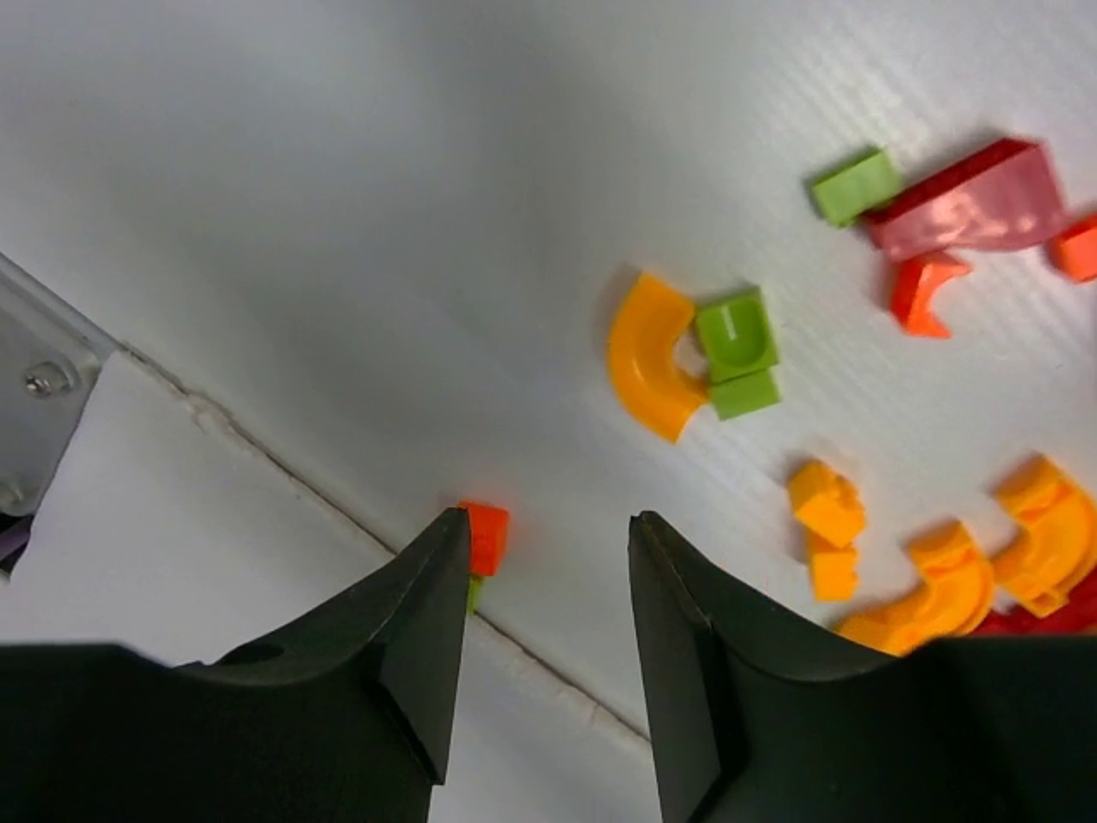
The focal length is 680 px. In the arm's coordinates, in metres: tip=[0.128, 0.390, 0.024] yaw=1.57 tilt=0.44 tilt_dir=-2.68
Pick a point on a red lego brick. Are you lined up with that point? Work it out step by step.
Red lego brick: pixel (996, 201)
Going straight down, the gripper lands at: (581, 430)
Offset right in the image ≈ 0.084 m
Offset up in the image ≈ 0.065 m
Image right, in the arm's axes = (cos(yaw), sin(yaw)) = (cos(1.57), sin(1.57)) = (0.001, 1.000)
Image up, in the arm's axes = (-sin(yaw), cos(yaw)) = (-1.000, 0.001)
Move = offset right × image right + offset up × image up = 0.084 × (0.001, 1.000) + 0.065 × (-1.000, 0.001) = (-0.065, 0.084) m
Goal = tip + move = (0.128, 0.390) + (-0.065, 0.084) = (0.063, 0.474) m
Distance to move = √((-0.065)² + 0.084²) = 0.106 m
Lined up (within 0.02 m)? 0.106 ≥ 0.02, so no
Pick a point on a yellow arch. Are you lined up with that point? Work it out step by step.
Yellow arch: pixel (660, 395)
Going straight down, the gripper lands at: (581, 430)
Offset right in the image ≈ 0.021 m
Offset up in the image ≈ 0.014 m
Image right, in the arm's axes = (cos(yaw), sin(yaw)) = (cos(1.57), sin(1.57)) = (0.001, 1.000)
Image up, in the arm's axes = (-sin(yaw), cos(yaw)) = (-1.000, 0.001)
Move = offset right × image right + offset up × image up = 0.021 × (0.001, 1.000) + 0.014 × (-1.000, 0.001) = (-0.014, 0.021) m
Goal = tip + move = (0.128, 0.390) + (-0.014, 0.021) = (0.114, 0.411) m
Distance to move = √((-0.014)² + 0.021²) = 0.025 m
Lined up (within 0.02 m)? 0.025 ≥ 0.02, so no
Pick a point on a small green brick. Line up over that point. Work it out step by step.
Small green brick: pixel (859, 187)
Going straight down, the gripper lands at: (581, 430)
Offset right in the image ≈ 0.060 m
Offset up in the image ≈ 0.066 m
Image right, in the arm's axes = (cos(yaw), sin(yaw)) = (cos(1.57), sin(1.57)) = (0.001, 1.000)
Image up, in the arm's axes = (-sin(yaw), cos(yaw)) = (-1.000, 0.001)
Move = offset right × image right + offset up × image up = 0.060 × (0.001, 1.000) + 0.066 × (-1.000, 0.001) = (-0.066, 0.060) m
Goal = tip + move = (0.128, 0.390) + (-0.066, 0.060) = (0.062, 0.450) m
Distance to move = √((-0.066)² + 0.060²) = 0.089 m
Lined up before moving (within 0.02 m)? 0.089 ≥ 0.02, so no
